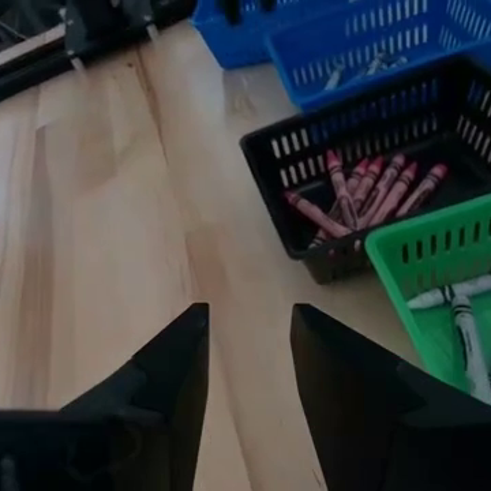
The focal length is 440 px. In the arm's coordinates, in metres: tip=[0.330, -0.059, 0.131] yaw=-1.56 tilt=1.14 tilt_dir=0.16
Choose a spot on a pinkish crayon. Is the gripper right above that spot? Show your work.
Pinkish crayon: pixel (437, 172)
Spot straight below the gripper: (328, 486)
Offset right in the image ≈ 0.102 m
Offset up in the image ≈ 0.169 m
Image right, in the arm's axes = (cos(yaw), sin(yaw)) = (cos(-1.56), sin(-1.56)) = (0.011, -1.000)
Image up, in the arm's axes = (-sin(yaw), cos(yaw)) = (1.000, 0.011)
Move = offset right × image right + offset up × image up = 0.102 × (0.011, -1.000) + 0.169 × (1.000, 0.011) = (0.170, -0.100) m
New position = tip + move = (0.330, -0.059) + (0.170, -0.100) = (0.500, -0.159) m
Distance to move = √(0.170² + (-0.100)²) = 0.197 m
Lined up (within 0.02 m)? 0.197 ≥ 0.02, so no
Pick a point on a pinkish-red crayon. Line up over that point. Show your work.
Pinkish-red crayon: pixel (307, 205)
Spot straight below the gripper: (328, 486)
Offset right in the image ≈ 0.018 m (as if seen from straight overhead; perspective puts the point's pixel left of the landing spot)
Offset up in the image ≈ 0.160 m
Image right, in the arm's axes = (cos(yaw), sin(yaw)) = (cos(-1.56), sin(-1.56)) = (0.011, -1.000)
Image up, in the arm's axes = (-sin(yaw), cos(yaw)) = (1.000, 0.011)
Move = offset right × image right + offset up × image up = 0.018 × (0.011, -1.000) + 0.160 × (1.000, 0.011) = (0.160, -0.016) m
New position = tip + move = (0.330, -0.059) + (0.160, -0.016) = (0.490, -0.075) m
Distance to move = √(0.160² + (-0.016)²) = 0.161 m
Lined up before moving (within 0.02 m)? 0.161 ≥ 0.02, so no
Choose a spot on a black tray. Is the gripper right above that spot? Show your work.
Black tray: pixel (452, 116)
Spot straight below the gripper: (328, 486)
Offset right in the image ≈ 0.126 m
Offset up in the image ≈ 0.213 m
Image right, in the arm's axes = (cos(yaw), sin(yaw)) = (cos(-1.56), sin(-1.56)) = (0.011, -1.000)
Image up, in the arm's axes = (-sin(yaw), cos(yaw)) = (1.000, 0.011)
Move = offset right × image right + offset up × image up = 0.126 × (0.011, -1.000) + 0.213 × (1.000, 0.011) = (0.214, -0.124) m
New position = tip + move = (0.330, -0.059) + (0.214, -0.124) = (0.544, -0.183) m
Distance to move = √(0.214² + (-0.124)²) = 0.247 m
Lined up (within 0.02 m)? 0.247 ≥ 0.02, so no
